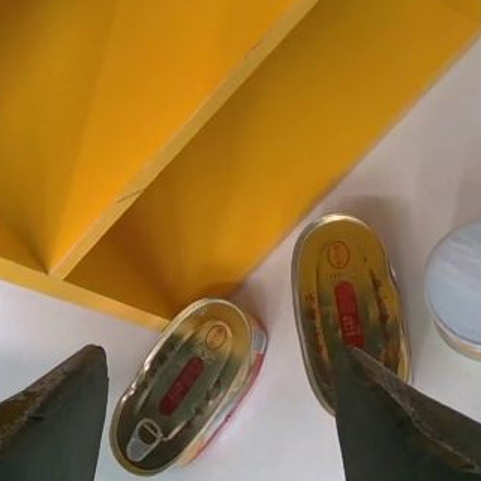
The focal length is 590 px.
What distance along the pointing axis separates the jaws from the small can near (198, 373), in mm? Roughly 143 millimetres ahead of the tips.
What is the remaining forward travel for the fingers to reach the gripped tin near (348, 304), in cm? I'd say 16.3 centimetres.
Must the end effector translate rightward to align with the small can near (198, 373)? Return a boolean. False
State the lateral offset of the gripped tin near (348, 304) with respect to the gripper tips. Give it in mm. Best guess: 87 millimetres to the right.
